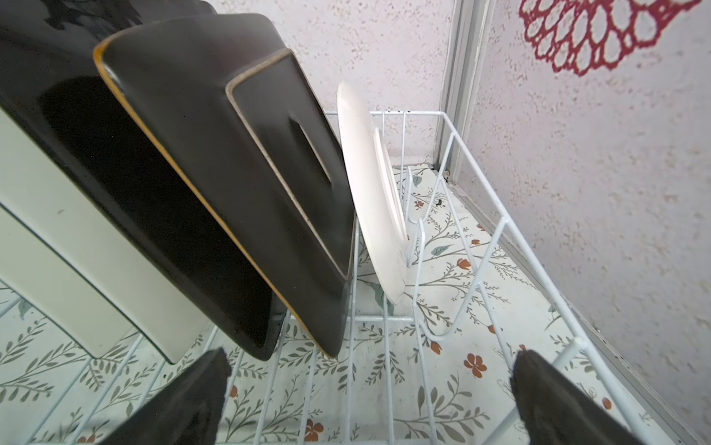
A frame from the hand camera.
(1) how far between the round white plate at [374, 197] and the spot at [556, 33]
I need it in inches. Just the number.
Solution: 11.8
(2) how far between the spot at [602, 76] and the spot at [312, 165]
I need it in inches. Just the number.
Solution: 11.4
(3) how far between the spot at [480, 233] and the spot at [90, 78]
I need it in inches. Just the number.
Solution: 14.1
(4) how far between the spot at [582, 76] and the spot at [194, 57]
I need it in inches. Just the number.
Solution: 13.7
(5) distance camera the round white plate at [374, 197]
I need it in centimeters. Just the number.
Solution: 18.6
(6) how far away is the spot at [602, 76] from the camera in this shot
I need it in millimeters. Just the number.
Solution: 264
